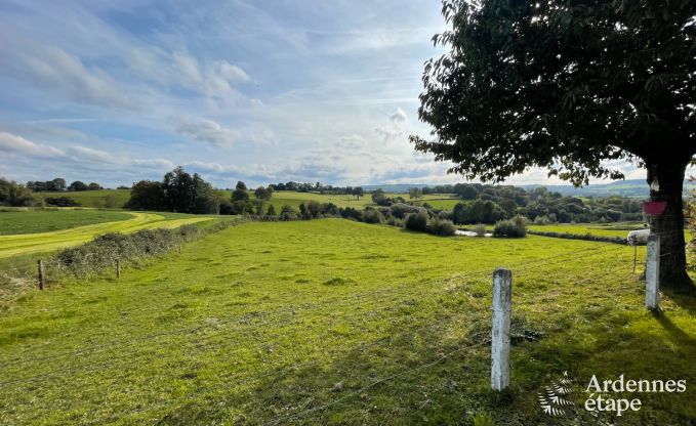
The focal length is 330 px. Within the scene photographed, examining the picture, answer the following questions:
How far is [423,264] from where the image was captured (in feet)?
66.5

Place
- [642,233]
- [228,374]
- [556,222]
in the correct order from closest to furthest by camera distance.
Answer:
[228,374] < [642,233] < [556,222]

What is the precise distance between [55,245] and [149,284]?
9240 millimetres

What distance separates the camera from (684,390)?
401 cm

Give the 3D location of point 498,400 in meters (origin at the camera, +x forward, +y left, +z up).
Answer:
(3.99, -1.83, -2.29)

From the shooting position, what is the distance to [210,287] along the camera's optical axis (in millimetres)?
14930

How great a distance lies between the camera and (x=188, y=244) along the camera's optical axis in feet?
123

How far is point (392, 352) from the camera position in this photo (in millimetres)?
6090

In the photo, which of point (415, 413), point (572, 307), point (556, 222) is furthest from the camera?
point (556, 222)

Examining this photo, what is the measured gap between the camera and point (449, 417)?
3.85 metres

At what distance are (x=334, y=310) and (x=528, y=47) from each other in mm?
7924

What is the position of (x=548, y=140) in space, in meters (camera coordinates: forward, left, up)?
(6.88, -4.21, 1.51)

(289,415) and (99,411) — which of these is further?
(99,411)

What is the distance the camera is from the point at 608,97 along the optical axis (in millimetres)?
6926

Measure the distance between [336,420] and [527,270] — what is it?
11920 mm

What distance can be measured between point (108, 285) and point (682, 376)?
21177 millimetres

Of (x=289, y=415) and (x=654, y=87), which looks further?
(x=654, y=87)

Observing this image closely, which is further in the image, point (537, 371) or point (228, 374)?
point (228, 374)

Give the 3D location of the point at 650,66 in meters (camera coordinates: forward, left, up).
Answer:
(5.70, -5.25, 2.56)

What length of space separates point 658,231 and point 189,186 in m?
84.9

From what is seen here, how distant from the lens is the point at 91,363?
7.33m

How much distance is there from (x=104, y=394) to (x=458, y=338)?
644 cm

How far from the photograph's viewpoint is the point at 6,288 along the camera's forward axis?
13.3m
